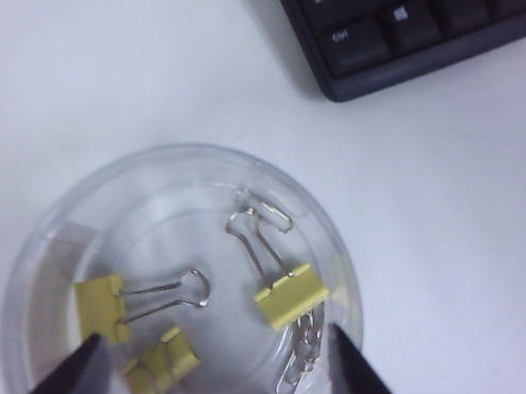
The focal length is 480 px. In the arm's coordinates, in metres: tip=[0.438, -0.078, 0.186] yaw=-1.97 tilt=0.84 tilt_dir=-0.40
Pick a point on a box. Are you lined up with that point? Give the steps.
Box: at (181, 157)
Spot straight below the gripper: (238, 329)
Gap right in the image ≈ -0.027 m
Gap up in the image ≈ 0.070 m
Image right, in the arm's axes = (cos(yaw), sin(yaw)) = (cos(-1.97), sin(-1.97)) = (-0.389, -0.921)
Image up, in the arm's axes = (-sin(yaw), cos(yaw)) = (0.921, -0.389)
Move = gap right × image right + gap up × image up = -0.027 × (-0.389, -0.921) + 0.070 × (0.921, -0.389) = (0.075, -0.002) m
New position = tip + move = (0.438, -0.078) + (0.075, -0.002) = (0.513, -0.080) m
Length of the move = √(0.075² + (-0.002)²) = 0.075 m
Lined up (within 0.02 m)? 0.075 ≥ 0.02, so no
